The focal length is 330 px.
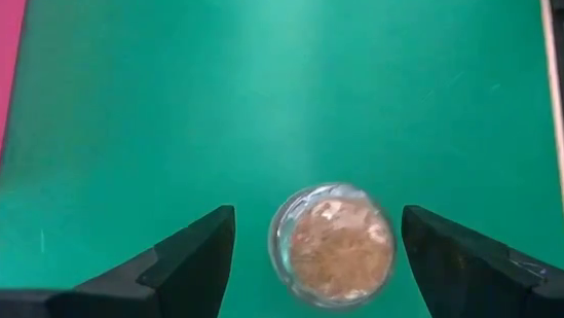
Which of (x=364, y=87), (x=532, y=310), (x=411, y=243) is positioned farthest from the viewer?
(x=364, y=87)

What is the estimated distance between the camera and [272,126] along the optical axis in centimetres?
16.3

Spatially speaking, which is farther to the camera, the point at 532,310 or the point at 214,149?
the point at 214,149

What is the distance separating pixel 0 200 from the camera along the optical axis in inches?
5.82

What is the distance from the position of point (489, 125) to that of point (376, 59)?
0.226 feet

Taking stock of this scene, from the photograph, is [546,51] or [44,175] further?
[546,51]

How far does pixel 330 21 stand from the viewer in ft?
0.577

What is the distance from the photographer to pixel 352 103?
16.8cm

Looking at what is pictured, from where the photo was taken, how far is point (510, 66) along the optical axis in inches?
7.04

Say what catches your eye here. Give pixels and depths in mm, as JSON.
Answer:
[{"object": "small round spice jar", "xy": [333, 245], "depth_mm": 95}]

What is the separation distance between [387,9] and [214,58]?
9.7 cm

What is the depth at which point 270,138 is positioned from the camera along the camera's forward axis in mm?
162

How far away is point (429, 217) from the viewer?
0.093 m

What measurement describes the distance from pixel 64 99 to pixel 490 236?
21.6 centimetres

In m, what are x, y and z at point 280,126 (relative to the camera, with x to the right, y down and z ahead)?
(0.000, -0.016, 0.163)

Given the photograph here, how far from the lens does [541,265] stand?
0.211 ft

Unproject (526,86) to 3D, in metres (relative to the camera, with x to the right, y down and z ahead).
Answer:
(0.134, -0.039, 0.177)

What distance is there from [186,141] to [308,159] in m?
0.059
